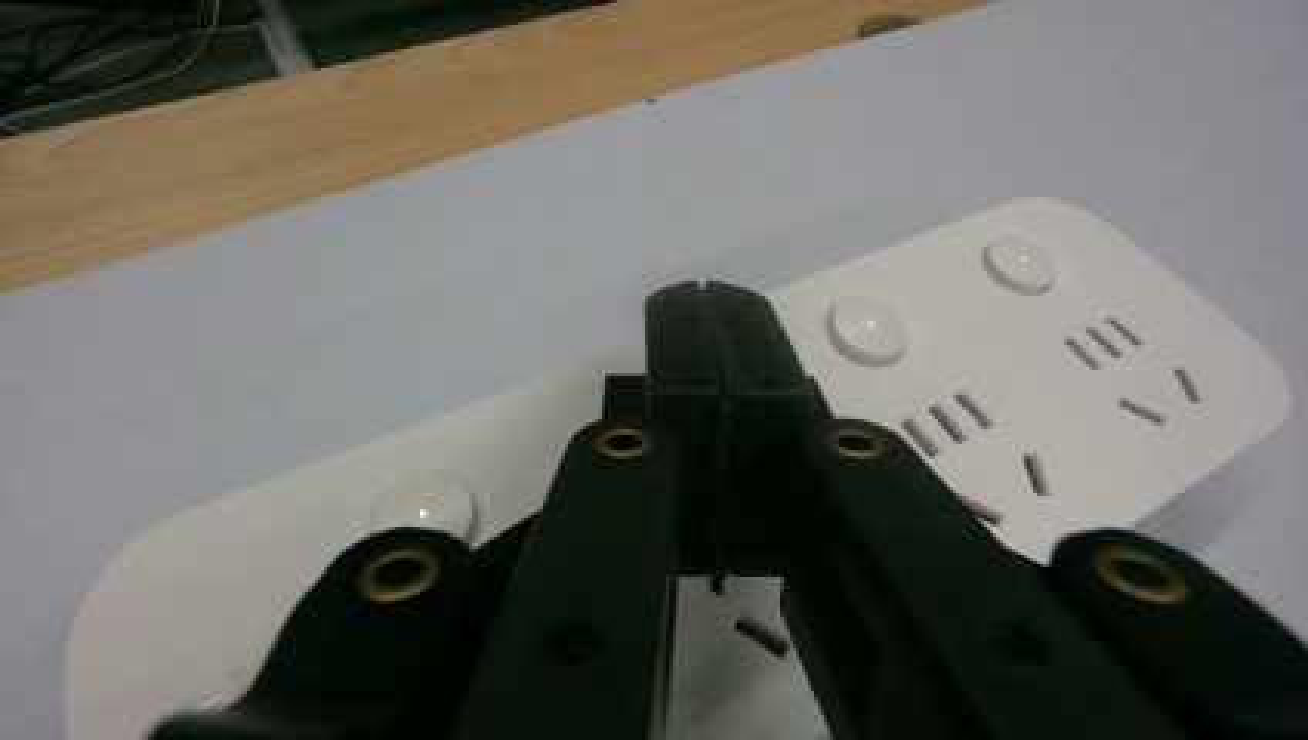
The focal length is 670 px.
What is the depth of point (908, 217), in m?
0.20
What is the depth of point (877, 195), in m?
0.20
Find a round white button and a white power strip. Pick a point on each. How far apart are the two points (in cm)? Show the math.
Round white button: at (1019, 263), depth ~ 14.0 cm
White power strip: at (1007, 337), depth ~ 13.0 cm
Difference across the image ~ 1.8 cm
Depth difference = 14.0 - 13.0 = 1.0 cm
Straight-line distance = sqrt(difference across the image**2 + depth difference**2) = sqrt(1.8**2 + 1.0**2) = 2.1 cm
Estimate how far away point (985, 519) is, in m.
0.11
